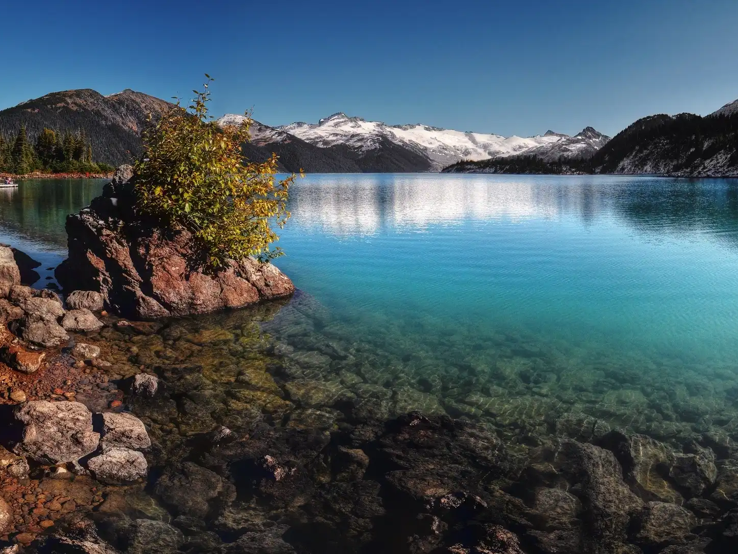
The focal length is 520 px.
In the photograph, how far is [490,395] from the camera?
1488 cm

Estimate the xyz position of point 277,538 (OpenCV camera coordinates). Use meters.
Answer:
(-1.61, 4.62, 9.33)

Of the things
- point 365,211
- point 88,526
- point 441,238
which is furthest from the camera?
point 365,211

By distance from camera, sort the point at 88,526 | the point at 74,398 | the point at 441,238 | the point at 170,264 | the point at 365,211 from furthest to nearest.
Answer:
the point at 365,211, the point at 441,238, the point at 170,264, the point at 74,398, the point at 88,526

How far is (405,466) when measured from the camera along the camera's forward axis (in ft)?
37.1

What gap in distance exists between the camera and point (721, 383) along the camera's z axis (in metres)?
15.5

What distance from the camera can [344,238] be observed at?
46616 millimetres

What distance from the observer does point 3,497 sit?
31.7 feet

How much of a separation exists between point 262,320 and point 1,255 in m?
12.5

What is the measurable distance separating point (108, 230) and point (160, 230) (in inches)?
91.5

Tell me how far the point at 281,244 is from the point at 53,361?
27818 millimetres

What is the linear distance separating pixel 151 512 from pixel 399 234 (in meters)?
40.8

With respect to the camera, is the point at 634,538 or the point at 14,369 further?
the point at 14,369

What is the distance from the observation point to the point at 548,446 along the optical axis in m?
12.2

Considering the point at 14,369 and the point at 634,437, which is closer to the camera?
the point at 634,437

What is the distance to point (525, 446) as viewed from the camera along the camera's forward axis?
12223 millimetres

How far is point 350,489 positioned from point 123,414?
592cm

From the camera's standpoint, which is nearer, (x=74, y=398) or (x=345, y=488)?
(x=345, y=488)

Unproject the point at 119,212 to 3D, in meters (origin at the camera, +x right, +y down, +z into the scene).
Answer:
(-11.06, -2.88, 23.62)

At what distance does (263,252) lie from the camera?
36171 millimetres

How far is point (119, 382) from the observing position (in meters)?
15.3

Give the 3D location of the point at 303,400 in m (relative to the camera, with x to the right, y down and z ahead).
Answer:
(-1.80, 3.41, 14.57)

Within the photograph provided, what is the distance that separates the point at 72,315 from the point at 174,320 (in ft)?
11.7
